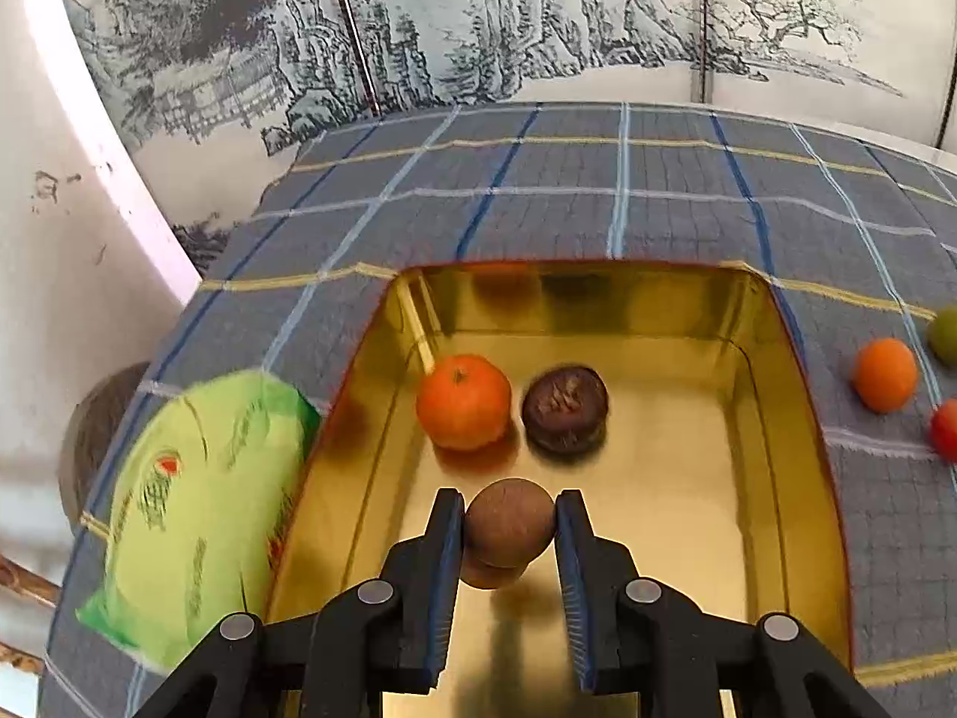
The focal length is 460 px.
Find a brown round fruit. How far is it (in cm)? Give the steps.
Location: (511, 514)
Edge pixels: (508, 478), (508, 568)
Apparent span = 568 - 478 = 90 px
Real span ≈ 2.2 cm
Depth = focal length × real span / apparent span = 460 × 2.2 / 90 = 11.2 cm
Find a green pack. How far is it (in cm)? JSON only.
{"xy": [206, 487], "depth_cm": 14.1}
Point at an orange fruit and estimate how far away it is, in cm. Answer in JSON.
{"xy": [886, 368], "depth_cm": 16.6}
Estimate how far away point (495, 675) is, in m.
0.145
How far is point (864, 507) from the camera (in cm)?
15.6
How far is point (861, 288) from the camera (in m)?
0.237
